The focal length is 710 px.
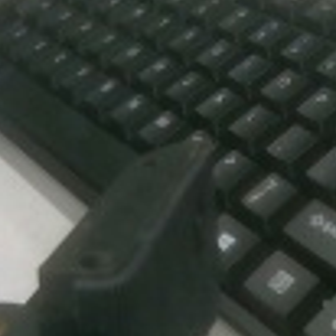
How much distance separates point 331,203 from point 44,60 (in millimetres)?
161

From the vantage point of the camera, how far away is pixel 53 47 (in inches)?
12.68

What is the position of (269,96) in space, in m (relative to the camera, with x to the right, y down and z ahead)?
(0.035, -0.025, 0.244)

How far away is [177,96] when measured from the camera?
264mm

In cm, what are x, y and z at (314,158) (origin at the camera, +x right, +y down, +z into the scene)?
(4.6, -0.3, 22.0)

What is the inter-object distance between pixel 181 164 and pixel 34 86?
8.66 inches

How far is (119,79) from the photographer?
0.293 meters

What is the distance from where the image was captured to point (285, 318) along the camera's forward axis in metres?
0.182

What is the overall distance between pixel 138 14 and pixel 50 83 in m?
0.047

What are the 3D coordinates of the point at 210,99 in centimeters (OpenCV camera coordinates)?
(1.6, -2.4, 25.5)

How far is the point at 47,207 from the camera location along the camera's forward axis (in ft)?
0.916

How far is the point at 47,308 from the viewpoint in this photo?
0.252 ft

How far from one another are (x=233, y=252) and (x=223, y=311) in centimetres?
1.7

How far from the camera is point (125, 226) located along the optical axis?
0.083 m

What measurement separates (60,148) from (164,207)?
191 mm

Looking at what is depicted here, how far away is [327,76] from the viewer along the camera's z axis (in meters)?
0.241

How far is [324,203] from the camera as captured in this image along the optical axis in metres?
0.209
